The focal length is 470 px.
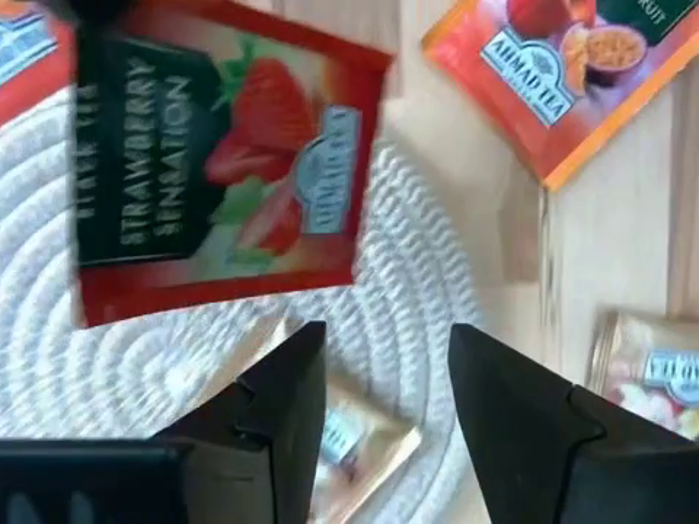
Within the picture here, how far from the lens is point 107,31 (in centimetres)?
8.1

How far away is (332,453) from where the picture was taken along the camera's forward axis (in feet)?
0.499

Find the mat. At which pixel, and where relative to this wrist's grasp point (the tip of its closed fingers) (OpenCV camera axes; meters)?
(3,363), offset (-0.128, 0.014, 0.049)

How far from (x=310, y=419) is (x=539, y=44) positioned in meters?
0.136

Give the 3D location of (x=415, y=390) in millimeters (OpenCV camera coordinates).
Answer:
(22, 43, 156)

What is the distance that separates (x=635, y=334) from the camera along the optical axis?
0.160 metres

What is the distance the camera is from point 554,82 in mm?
151

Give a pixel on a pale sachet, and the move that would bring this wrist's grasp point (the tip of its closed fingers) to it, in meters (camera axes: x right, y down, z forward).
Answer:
(358, 435), offset (-0.008, 0.036, 0.043)

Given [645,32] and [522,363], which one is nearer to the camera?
[522,363]

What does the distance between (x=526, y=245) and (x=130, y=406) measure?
0.144 meters

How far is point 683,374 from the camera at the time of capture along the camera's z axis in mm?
161

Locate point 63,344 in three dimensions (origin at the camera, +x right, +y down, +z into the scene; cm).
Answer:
(-9.5, 2.7, 15.7)

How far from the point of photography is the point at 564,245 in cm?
15.9

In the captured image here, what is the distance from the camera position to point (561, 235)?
0.158 metres

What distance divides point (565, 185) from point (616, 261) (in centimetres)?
3.2

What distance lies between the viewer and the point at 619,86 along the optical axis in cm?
15.1

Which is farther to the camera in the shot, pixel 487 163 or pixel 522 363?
pixel 487 163

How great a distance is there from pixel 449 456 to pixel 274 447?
0.114 m
